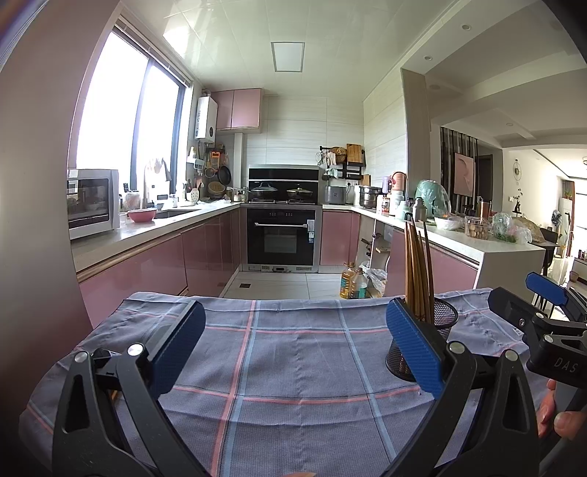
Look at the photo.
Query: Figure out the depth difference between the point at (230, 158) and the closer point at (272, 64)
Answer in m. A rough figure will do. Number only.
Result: 1.0
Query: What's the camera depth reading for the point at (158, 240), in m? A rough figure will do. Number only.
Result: 0.9
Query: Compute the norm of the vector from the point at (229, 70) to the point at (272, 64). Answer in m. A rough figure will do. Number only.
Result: 0.5
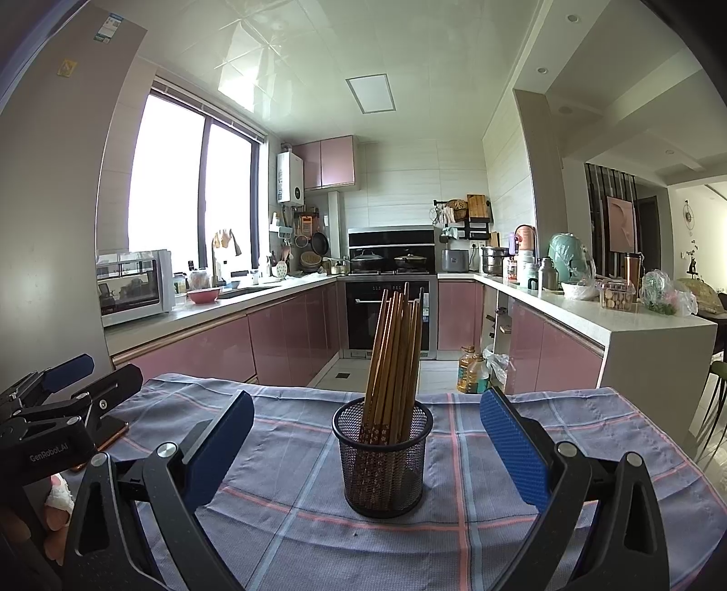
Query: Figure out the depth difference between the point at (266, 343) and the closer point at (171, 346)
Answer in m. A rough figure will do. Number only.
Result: 0.6
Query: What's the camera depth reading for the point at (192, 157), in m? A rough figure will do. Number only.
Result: 1.5
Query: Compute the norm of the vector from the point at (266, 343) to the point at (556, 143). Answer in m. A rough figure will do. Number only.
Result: 2.3
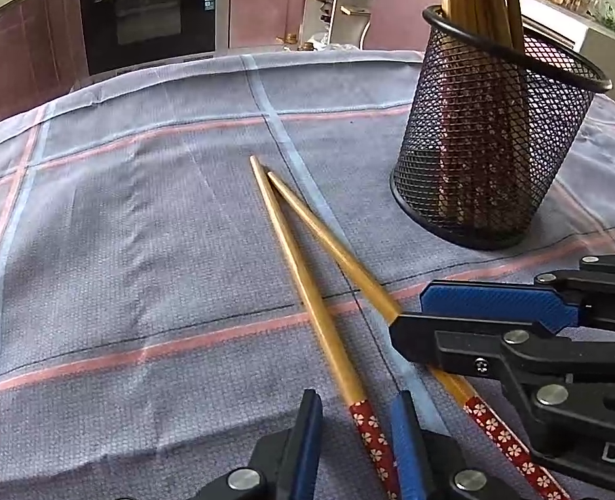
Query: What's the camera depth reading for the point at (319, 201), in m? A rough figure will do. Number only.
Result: 0.2
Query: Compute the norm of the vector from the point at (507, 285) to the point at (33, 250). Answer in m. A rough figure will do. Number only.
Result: 0.2
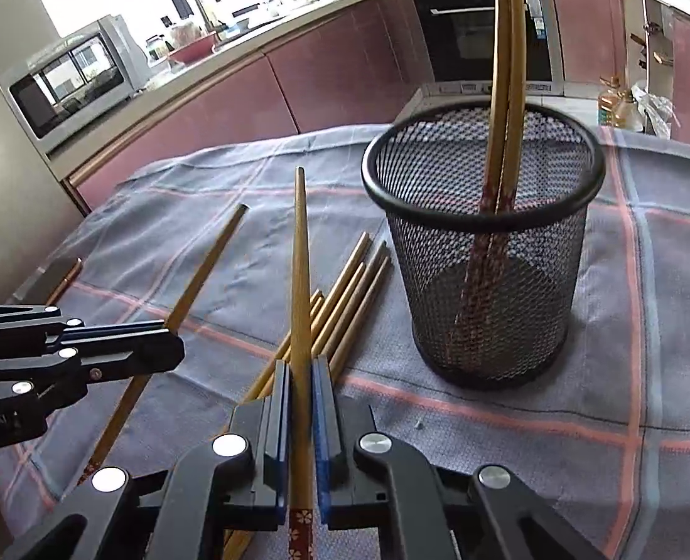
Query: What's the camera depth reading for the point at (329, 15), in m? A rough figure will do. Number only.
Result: 1.3
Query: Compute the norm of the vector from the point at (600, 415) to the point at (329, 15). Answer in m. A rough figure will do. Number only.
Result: 1.6
